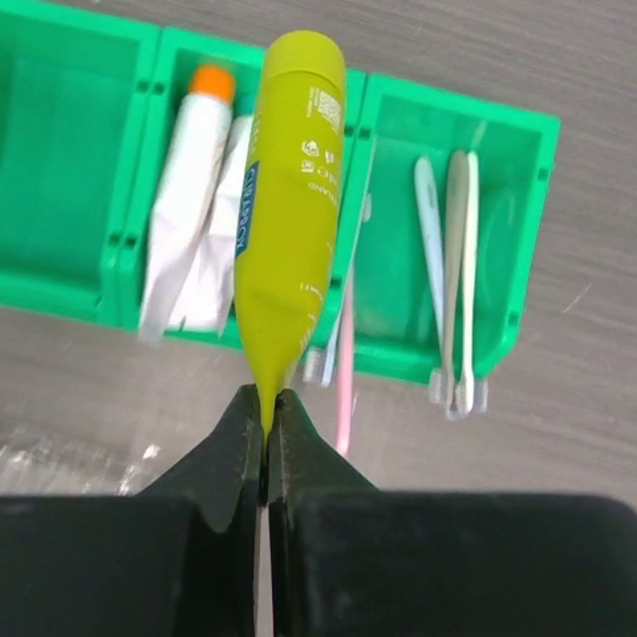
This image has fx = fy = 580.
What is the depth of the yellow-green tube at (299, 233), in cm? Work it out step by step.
True size ~ 2.6 cm
Opposite edges: (239, 226), (335, 238)
Size in pixels = sqrt((335 - 239)**2 + (238 - 226)**2) = 97 px
Depth = focal length * true size / size in pixels = 580 * 2.6 / 97 = 15.5 cm
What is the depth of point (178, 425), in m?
0.420
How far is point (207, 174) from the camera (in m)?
0.338
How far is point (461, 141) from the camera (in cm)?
38.4
